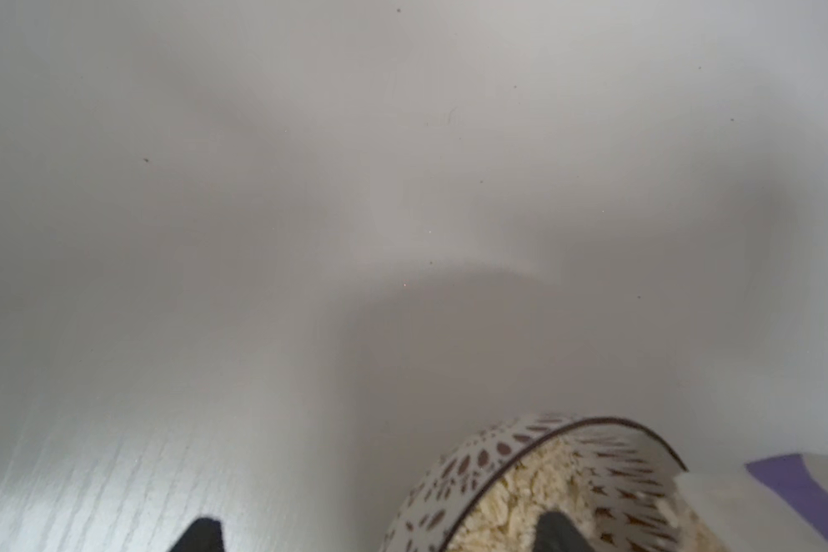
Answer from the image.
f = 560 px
My fingers vs the bowl located at x=633, y=464: how far apart, left to right?
Answer:
Should be 2.9 inches right.
What is the distance between the camera and the bowl located at x=633, y=464?
Answer:
Approximately 6.5 inches.
